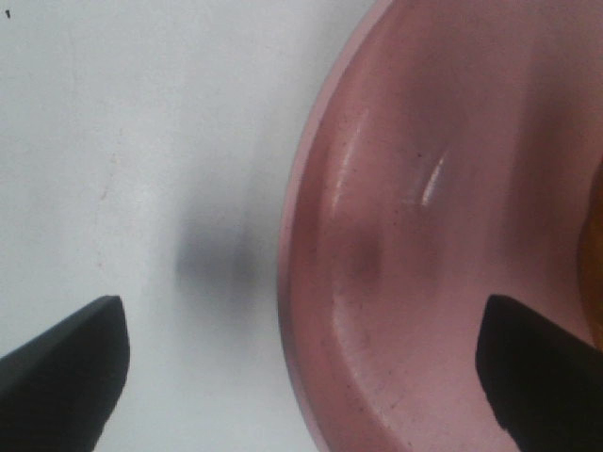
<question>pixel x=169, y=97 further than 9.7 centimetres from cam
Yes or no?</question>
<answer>yes</answer>
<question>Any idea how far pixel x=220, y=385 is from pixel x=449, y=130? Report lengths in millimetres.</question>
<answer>108 millimetres</answer>
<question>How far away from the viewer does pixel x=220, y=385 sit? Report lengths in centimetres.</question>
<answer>15 centimetres</answer>
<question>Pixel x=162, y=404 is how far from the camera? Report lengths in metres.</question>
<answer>0.15 metres</answer>
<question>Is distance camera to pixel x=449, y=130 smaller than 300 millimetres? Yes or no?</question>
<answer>yes</answer>
